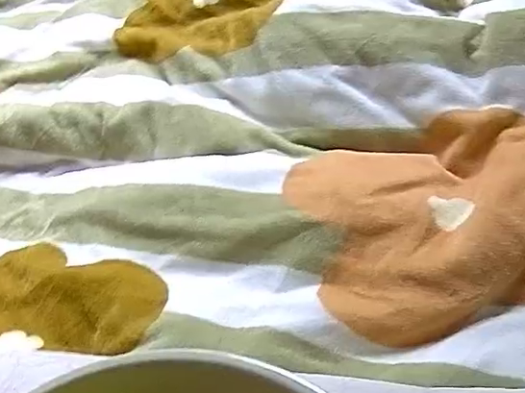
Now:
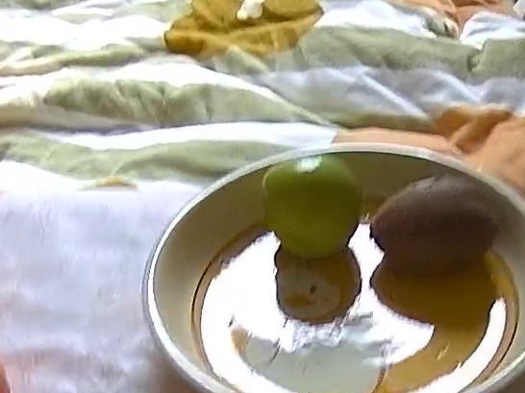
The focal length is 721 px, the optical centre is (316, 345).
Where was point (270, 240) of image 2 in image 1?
out of view
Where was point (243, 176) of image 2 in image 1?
out of view
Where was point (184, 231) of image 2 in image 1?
out of view
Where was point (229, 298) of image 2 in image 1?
out of view
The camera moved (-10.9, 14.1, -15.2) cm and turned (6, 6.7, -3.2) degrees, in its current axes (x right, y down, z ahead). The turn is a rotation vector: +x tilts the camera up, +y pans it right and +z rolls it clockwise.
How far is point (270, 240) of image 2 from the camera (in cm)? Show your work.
In image 1: out of view, so can't triangulate
Depth by eye ≈ 39.6 cm
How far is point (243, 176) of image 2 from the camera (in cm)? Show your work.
In image 1: out of view, so can't triangulate
Depth by eye ≈ 39.5 cm
